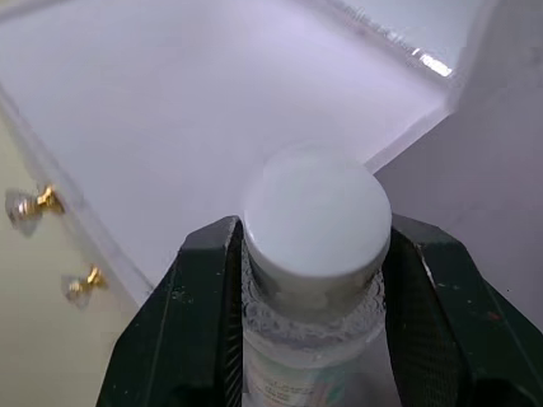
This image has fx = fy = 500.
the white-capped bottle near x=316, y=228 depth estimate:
7.9cm
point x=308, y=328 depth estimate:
8.8cm
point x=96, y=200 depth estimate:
14.8cm
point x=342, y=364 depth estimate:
9.7cm
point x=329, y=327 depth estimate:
8.8cm
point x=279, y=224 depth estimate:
7.9cm
